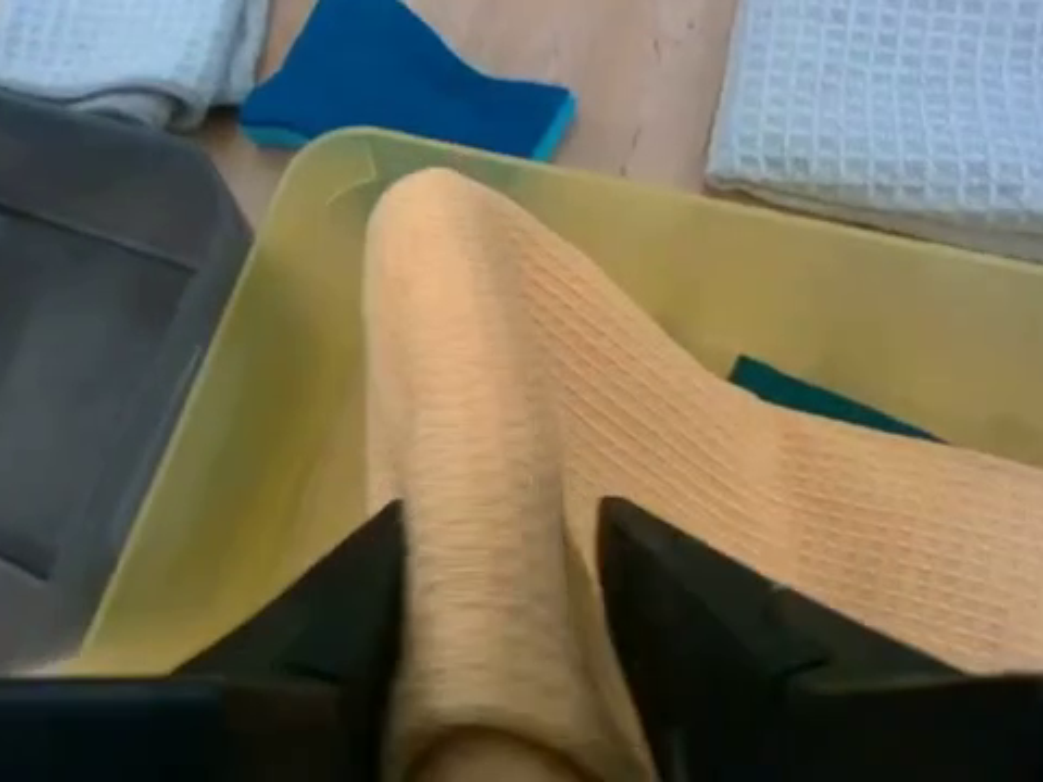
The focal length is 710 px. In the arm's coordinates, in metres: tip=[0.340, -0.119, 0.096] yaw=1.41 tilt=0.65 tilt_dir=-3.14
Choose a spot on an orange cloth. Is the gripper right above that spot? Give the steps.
Orange cloth: pixel (650, 439)
Where the gripper would land: (501, 521)
Error right in the picture ≈ 0.030 m
Error up in the picture ≈ 0.020 m
Picture right, in the arm's axes = (cos(yaw), sin(yaw)) = (cos(1.41), sin(1.41)) = (0.160, 0.987)
Picture up, in the arm's axes = (-sin(yaw), cos(yaw)) = (-0.987, 0.160)
Move = error right · picture right + error up · picture up = 0.030 · (0.160, 0.987) + 0.020 · (-0.987, 0.160) = (-0.015, 0.033) m
Target = tip + move = (0.340, -0.119) + (-0.015, 0.033) = (0.325, -0.086) m
Length of the move = √((-0.015)² + 0.033²) = 0.036 m
Lined up (within 0.02 m)? 0.036 ≥ 0.02, so no
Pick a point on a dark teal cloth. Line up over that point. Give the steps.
Dark teal cloth: pixel (824, 402)
Where the gripper would land: (501, 521)
Error right in the picture ≈ 0.087 m
Error up in the picture ≈ 0.042 m
Picture right, in the arm's axes = (cos(yaw), sin(yaw)) = (cos(1.41), sin(1.41)) = (0.160, 0.987)
Picture up, in the arm's axes = (-sin(yaw), cos(yaw)) = (-0.987, 0.160)
Move = error right · picture right + error up · picture up = 0.087 · (0.160, 0.987) + 0.042 · (-0.987, 0.160) = (-0.028, 0.093) m
Target = tip + move = (0.340, -0.119) + (-0.028, 0.093) = (0.312, -0.026) m
Length of the move = √((-0.028)² + 0.093²) = 0.097 m
Lined up to begin with (within 0.02 m)? 0.097 ≥ 0.02, so no
